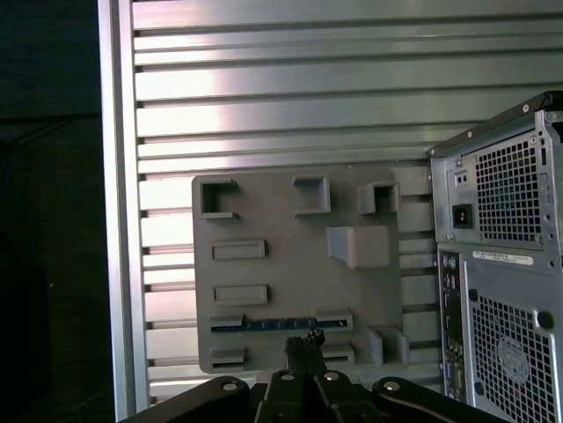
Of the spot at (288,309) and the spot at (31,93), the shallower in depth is the spot at (288,309).
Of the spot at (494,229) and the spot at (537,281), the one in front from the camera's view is the spot at (537,281).
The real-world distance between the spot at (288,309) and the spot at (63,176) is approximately 114.0 cm.
